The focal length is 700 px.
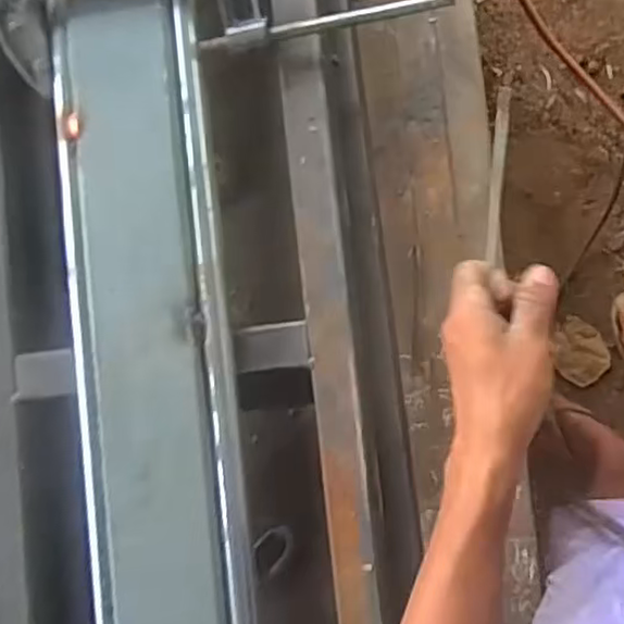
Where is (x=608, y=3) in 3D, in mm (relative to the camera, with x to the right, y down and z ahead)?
(605, -632, 1305)

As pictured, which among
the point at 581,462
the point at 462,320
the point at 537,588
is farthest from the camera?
the point at 581,462

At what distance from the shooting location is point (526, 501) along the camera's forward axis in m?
0.682

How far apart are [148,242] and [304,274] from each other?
13.1 cm

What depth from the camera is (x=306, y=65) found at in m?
0.594

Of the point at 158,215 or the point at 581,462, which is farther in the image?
the point at 581,462

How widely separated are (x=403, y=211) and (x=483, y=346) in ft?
1.011

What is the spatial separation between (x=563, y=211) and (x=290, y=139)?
0.909 meters

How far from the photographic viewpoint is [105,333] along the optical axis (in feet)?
2.031

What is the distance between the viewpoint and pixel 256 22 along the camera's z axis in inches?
22.64

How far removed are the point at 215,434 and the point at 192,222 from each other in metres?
0.175

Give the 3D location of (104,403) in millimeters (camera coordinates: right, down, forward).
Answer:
(-166, 72, 623)

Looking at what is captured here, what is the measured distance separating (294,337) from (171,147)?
191 mm

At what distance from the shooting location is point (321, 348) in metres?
0.599

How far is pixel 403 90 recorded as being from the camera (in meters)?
0.707

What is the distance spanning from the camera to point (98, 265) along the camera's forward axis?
0.622 metres

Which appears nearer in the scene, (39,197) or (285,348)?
(285,348)

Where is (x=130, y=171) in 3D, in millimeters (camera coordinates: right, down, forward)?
(-150, -121, 610)

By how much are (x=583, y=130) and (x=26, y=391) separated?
3.657 feet

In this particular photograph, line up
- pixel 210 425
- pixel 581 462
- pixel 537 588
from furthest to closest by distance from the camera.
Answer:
pixel 581 462
pixel 537 588
pixel 210 425

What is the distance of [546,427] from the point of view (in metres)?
1.302

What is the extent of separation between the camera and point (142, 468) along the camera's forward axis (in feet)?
2.039
